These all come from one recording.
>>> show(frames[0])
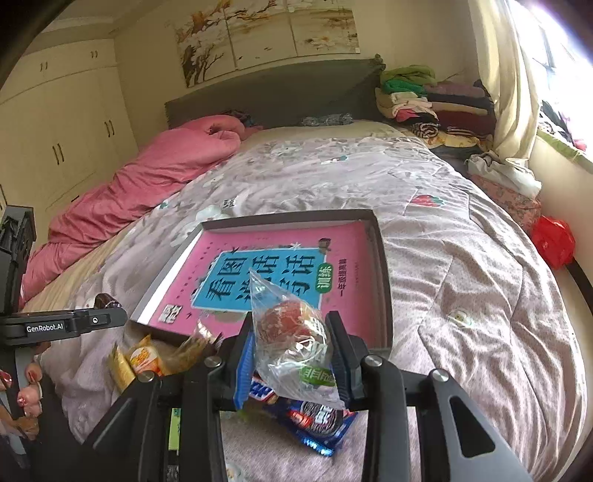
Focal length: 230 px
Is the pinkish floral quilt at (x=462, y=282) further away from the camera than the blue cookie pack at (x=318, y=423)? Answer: Yes.
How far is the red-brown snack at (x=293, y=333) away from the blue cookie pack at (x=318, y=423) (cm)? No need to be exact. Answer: 10
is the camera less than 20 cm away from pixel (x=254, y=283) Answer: Yes.
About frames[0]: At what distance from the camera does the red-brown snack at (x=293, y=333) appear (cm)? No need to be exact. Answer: 9
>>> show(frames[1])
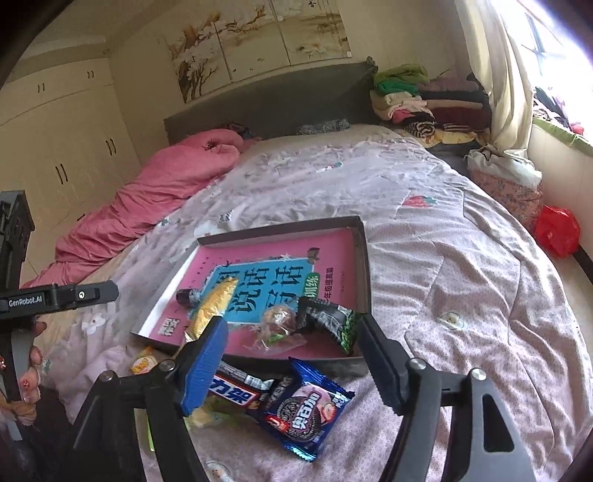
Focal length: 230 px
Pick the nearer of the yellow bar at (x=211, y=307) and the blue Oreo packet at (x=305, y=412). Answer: blue Oreo packet
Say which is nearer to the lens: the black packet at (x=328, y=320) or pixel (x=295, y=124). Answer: black packet at (x=328, y=320)
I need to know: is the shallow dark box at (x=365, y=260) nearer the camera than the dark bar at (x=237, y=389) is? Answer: No.
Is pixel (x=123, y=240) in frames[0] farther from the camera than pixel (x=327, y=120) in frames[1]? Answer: No.
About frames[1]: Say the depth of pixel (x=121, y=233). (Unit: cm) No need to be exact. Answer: 61
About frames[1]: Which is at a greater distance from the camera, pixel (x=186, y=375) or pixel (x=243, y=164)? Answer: pixel (x=243, y=164)
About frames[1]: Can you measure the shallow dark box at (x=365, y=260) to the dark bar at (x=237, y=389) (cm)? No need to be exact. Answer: 20
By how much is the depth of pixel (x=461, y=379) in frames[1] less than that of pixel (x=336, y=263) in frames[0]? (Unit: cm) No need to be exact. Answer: 23
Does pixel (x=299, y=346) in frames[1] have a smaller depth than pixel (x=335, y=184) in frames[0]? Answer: Yes.
